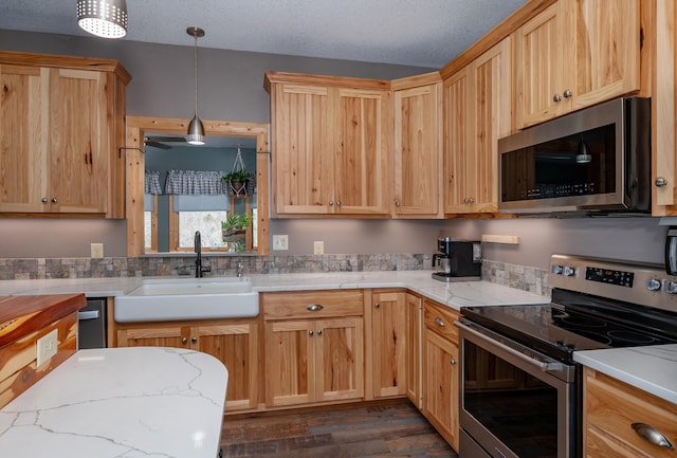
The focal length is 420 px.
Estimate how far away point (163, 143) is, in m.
3.273
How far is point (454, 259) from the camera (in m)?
2.824
